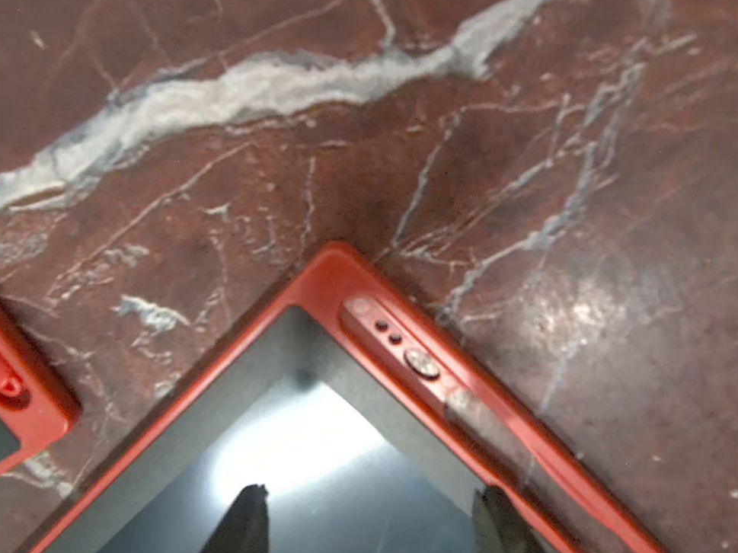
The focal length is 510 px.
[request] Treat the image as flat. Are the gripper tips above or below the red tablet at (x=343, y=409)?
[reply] In the image, the gripper tips are below the red tablet at (x=343, y=409).
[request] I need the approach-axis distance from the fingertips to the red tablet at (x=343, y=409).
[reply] I'd say 2 centimeters.
